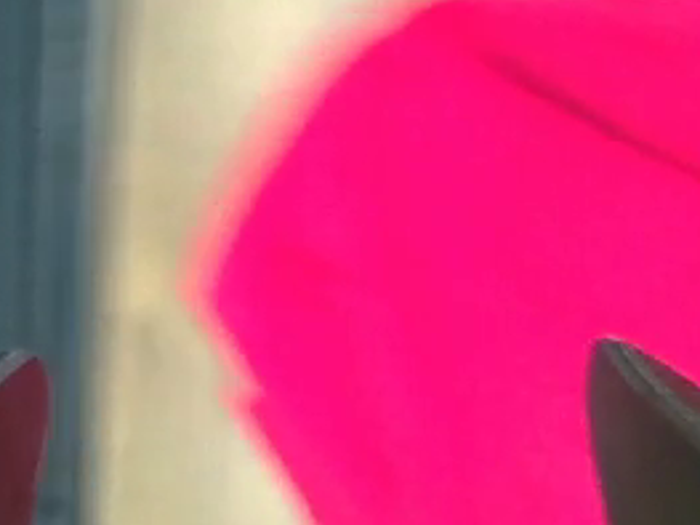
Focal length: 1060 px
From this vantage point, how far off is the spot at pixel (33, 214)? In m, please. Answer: Around 0.339 m.
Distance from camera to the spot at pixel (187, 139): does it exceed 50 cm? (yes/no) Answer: No.
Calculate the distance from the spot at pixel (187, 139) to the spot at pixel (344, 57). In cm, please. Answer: Around 5.6 cm.
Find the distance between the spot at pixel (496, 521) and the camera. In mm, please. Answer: Around 296 mm.
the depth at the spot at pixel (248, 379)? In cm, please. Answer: Around 32.3 cm.
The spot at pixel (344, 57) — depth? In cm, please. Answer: Around 31.6 cm.
